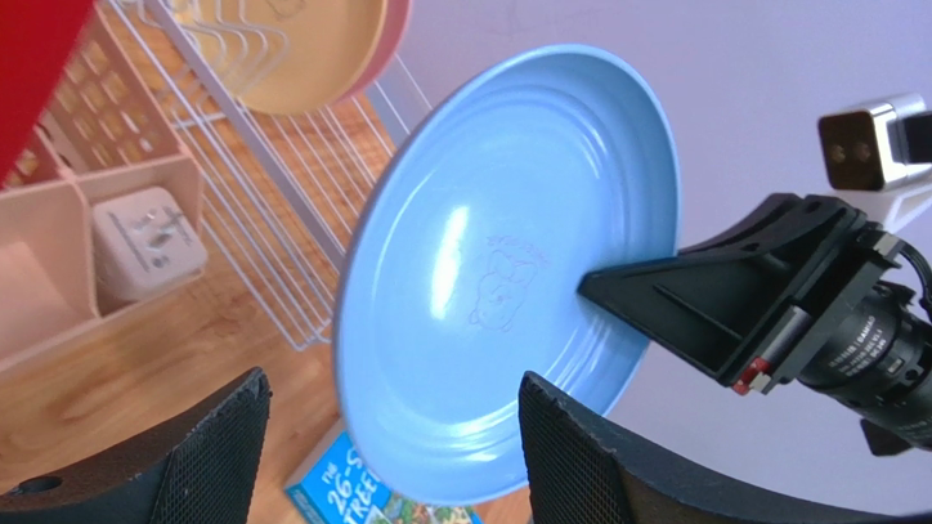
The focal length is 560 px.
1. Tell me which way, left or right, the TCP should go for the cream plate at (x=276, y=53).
My answer: left.
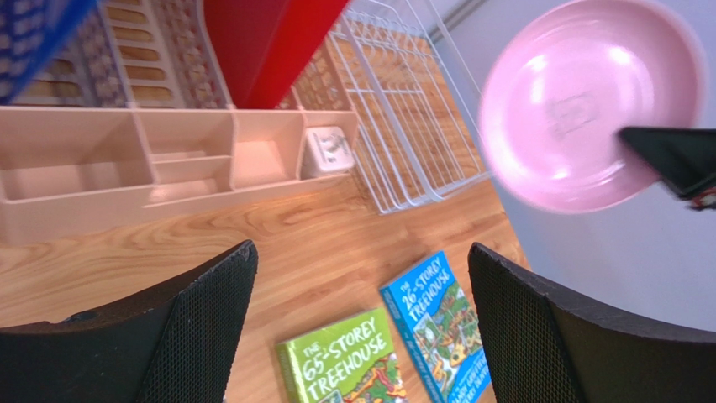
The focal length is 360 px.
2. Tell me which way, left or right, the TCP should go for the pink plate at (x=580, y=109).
My answer: right.
